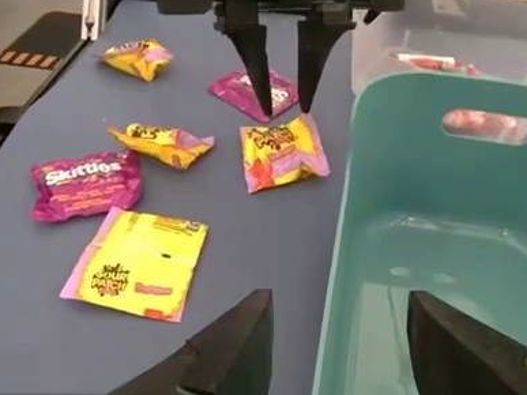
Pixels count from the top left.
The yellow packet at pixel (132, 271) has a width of eight centimetres.
